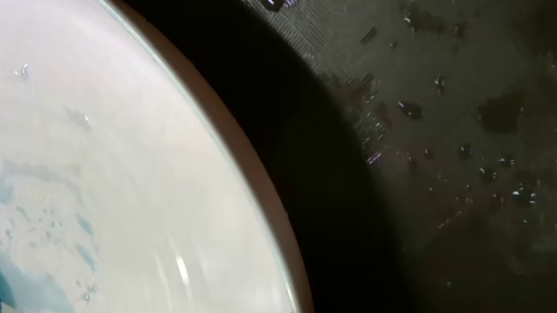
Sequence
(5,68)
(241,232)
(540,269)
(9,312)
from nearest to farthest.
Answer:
(540,269) < (241,232) < (5,68) < (9,312)

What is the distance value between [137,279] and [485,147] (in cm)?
9.3

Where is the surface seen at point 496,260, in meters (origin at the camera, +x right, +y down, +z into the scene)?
(0.040, 0.019, 0.076)

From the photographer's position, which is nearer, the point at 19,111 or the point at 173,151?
the point at 173,151

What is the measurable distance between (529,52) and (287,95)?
0.043m

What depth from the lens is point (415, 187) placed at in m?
0.080

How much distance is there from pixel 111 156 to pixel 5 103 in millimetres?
37

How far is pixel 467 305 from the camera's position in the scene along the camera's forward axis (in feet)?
0.265

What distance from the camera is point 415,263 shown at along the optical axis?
8.3 centimetres

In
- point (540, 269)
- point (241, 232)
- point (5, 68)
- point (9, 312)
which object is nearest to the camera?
point (540, 269)

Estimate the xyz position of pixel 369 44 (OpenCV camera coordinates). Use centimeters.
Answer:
(1.6, -2.0, 7.7)

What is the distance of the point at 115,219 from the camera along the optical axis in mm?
115

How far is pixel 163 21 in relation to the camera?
9.6cm

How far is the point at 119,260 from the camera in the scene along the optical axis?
0.119 metres

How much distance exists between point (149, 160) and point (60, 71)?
3.2cm

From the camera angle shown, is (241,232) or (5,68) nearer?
(241,232)

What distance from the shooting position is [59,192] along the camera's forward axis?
122 mm

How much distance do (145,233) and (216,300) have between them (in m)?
0.025

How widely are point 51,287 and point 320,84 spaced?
0.109 meters

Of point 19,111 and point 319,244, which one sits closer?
point 319,244

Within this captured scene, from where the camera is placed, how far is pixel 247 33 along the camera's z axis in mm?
87

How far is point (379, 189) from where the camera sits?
0.083 m

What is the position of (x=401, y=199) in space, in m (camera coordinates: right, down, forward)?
(0.024, 0.008, 0.081)
